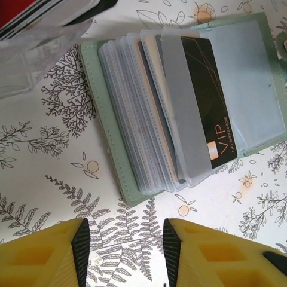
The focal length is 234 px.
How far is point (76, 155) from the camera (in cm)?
14.2
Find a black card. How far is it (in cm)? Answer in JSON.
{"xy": [206, 101], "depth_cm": 15.0}
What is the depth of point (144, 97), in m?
0.136
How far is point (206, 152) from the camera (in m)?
0.145
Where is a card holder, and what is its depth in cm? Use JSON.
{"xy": [110, 116], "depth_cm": 15.0}
